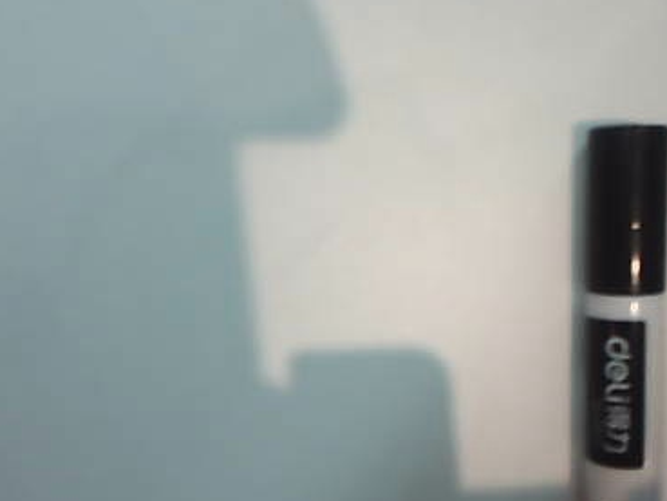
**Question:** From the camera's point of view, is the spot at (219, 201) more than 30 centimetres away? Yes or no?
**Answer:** No

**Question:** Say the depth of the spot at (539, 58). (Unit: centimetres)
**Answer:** 15.7

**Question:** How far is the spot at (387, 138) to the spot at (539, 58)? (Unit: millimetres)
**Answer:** 33

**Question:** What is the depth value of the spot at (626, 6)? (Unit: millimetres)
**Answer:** 157

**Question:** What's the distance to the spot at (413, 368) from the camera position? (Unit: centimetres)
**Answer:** 16.1

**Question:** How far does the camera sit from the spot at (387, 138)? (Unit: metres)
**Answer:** 0.158

